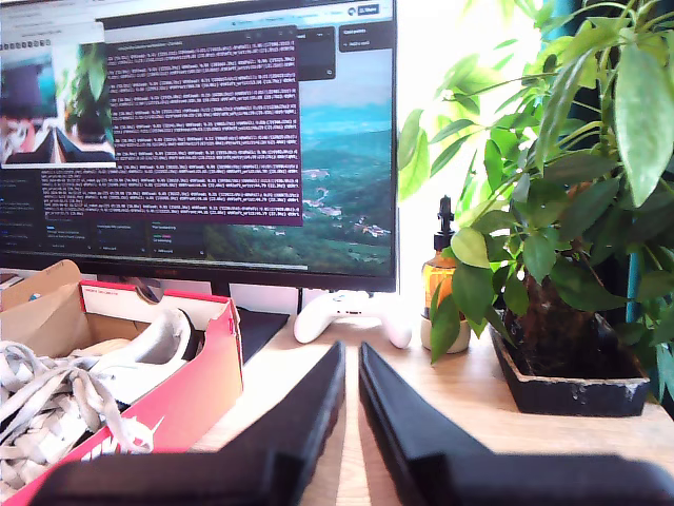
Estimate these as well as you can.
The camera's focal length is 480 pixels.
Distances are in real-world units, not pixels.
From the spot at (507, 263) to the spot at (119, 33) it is 486 millimetres.
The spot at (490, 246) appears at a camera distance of 459 millimetres.
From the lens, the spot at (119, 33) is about 533 millimetres away.
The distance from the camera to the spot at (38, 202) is 613 millimetres.
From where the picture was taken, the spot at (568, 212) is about 411 millimetres away.
